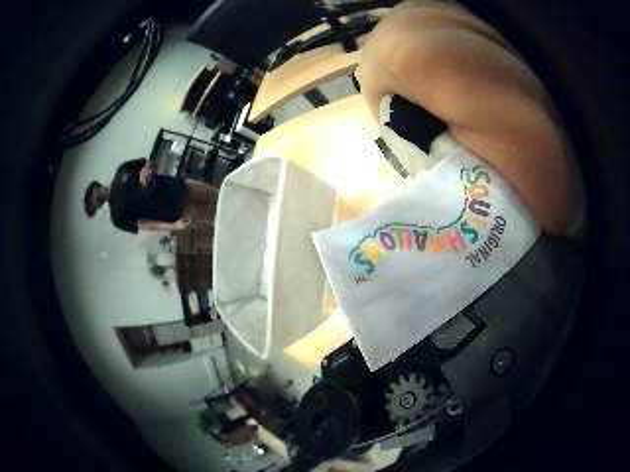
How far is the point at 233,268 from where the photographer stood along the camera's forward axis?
361 millimetres

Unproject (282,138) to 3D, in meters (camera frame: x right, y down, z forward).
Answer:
(-0.104, -0.322, 0.455)

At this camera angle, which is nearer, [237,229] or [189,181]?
[237,229]

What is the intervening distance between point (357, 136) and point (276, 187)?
232mm

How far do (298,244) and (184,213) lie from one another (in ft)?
4.086

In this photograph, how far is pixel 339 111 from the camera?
32.8 centimetres

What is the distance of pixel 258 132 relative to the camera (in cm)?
174.5

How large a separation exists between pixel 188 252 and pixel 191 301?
0.820 metres

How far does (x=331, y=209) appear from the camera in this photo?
0.988 ft

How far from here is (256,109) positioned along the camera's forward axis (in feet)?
1.561

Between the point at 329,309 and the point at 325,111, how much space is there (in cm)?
52.5

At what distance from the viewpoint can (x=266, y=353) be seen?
0.189 m

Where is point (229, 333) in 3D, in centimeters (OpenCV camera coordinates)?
(-160.1, 195.1, 227.2)

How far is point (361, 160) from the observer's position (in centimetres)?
29.0

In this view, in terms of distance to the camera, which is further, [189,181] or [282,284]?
[189,181]

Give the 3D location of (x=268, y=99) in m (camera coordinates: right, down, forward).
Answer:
(-0.169, -0.511, 0.435)

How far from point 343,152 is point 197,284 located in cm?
240.4

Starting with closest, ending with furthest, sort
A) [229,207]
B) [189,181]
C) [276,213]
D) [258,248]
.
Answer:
[276,213]
[229,207]
[258,248]
[189,181]

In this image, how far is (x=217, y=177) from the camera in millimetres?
2199

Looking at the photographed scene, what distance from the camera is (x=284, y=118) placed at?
1.690 meters

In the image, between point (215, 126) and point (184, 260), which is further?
point (215, 126)

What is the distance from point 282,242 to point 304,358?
36.8cm

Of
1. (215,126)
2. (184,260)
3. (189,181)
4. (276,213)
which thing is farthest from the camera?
(215,126)
